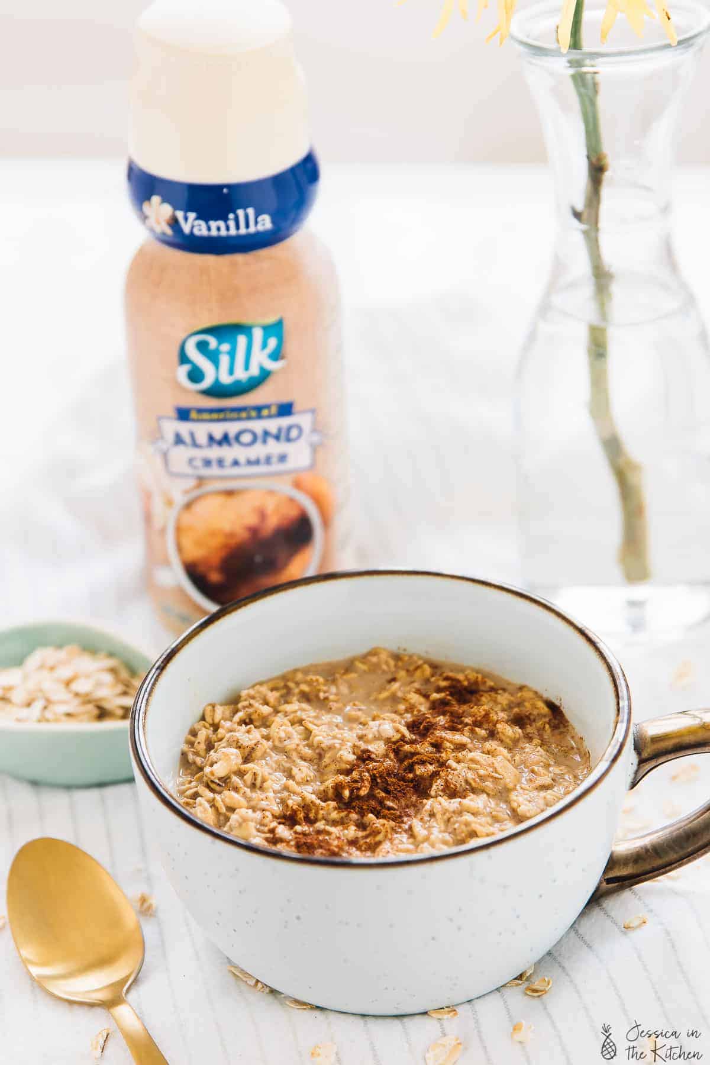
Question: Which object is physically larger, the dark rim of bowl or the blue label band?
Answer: The dark rim of bowl.

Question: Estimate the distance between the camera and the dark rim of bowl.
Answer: ~0.531 meters.

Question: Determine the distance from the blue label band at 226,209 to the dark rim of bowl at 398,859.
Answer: ~0.245 meters.

